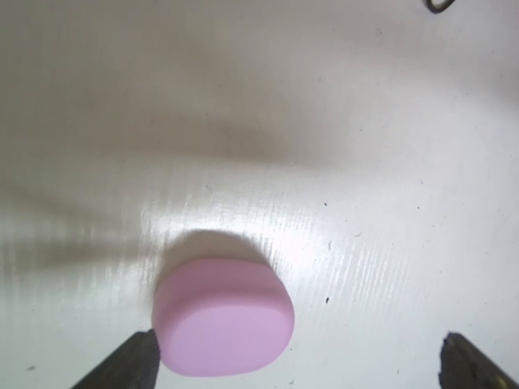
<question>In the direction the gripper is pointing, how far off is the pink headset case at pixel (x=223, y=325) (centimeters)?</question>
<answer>1.5cm</answer>
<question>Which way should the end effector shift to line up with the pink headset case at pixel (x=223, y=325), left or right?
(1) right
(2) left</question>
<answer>2</answer>
